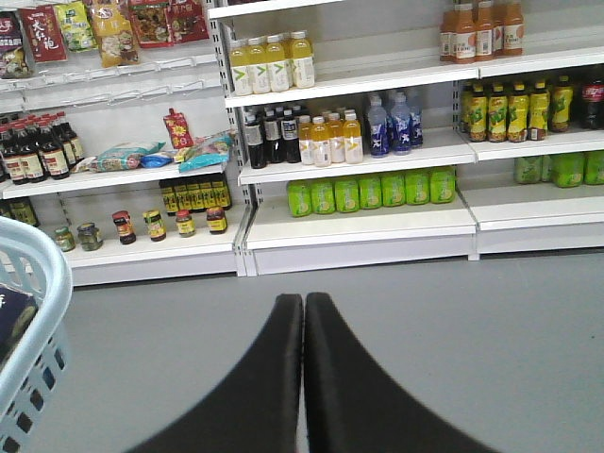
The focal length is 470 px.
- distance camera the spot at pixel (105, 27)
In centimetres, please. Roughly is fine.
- 185 centimetres
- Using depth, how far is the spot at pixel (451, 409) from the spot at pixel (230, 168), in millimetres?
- 1336 millimetres
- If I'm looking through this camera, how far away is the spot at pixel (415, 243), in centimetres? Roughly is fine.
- 179 centimetres
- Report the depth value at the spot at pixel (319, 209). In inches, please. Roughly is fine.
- 77 inches
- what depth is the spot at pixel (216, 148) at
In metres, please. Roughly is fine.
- 1.87 metres
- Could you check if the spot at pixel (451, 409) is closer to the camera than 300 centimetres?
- yes
